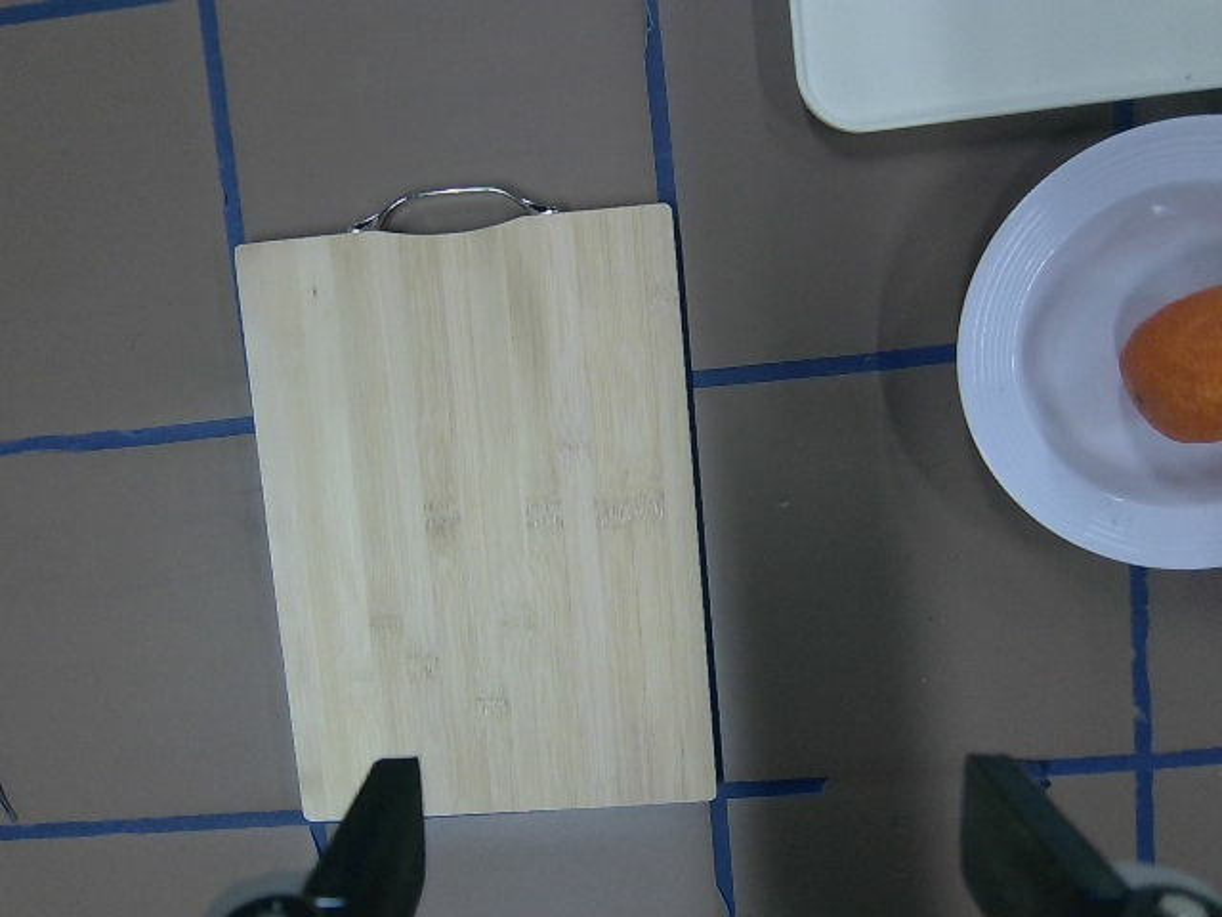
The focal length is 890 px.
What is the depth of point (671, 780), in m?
0.50
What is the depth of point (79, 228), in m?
0.50
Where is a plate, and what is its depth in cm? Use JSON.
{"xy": [1114, 237], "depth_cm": 45.0}
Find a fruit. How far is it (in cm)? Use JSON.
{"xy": [1173, 352], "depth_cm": 43.0}
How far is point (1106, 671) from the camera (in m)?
0.49
